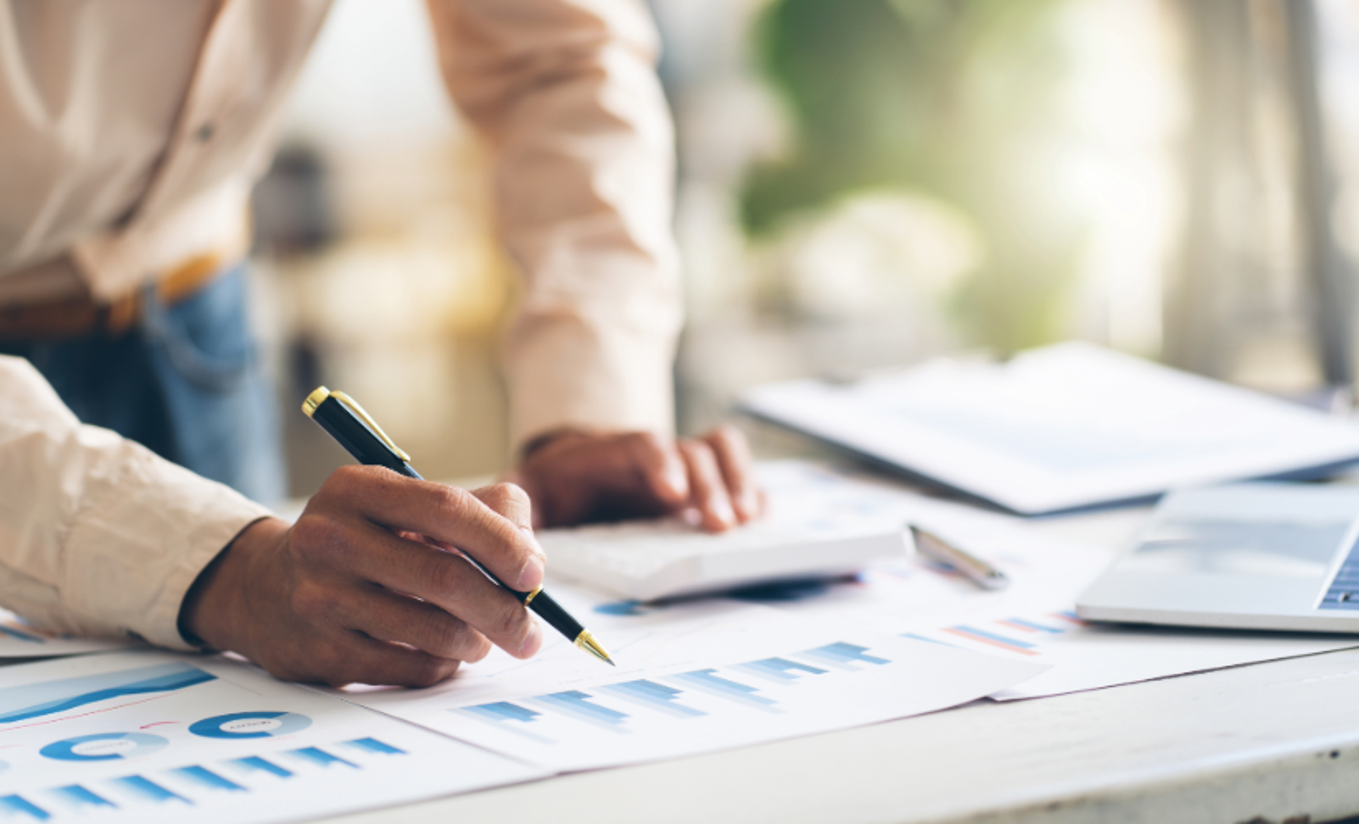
How distant is the spot at (23,495) from the spot at (1257,625)? I need it in m. No need to be exact.
0.45 meters.

Let me know whether the gold pen clip at (354,409) is farther from the camera than 1 meter. Reply YES or NO.
NO.

Need depth of the black and gold pen at (397,462) from the camera. I need it in m. No need to be exact.
0.65 meters.

Depth reading at the shirt cuff at (150,547)? I need it in m. No need to be exact.
0.67 meters.

So how far away from us is the spot at (340,518) in this picture? I need it in m. No need to be exact.
0.62 meters.

I want to know how far the document with graph at (692,686) is from the camera. I need it in m. No need to be exact.
0.61 meters.

